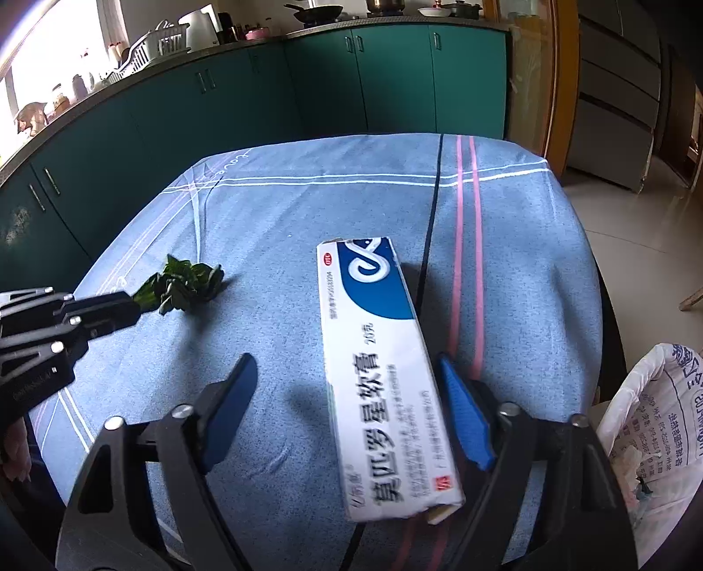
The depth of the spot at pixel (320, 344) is 0.138 m.
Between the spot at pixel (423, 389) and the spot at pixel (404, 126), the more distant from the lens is the spot at pixel (404, 126).
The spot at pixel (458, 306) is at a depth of 0.139 m.
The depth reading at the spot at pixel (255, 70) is 0.980 m.
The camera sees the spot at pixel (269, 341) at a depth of 0.143 m.
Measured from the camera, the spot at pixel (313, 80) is 1.279 m away.
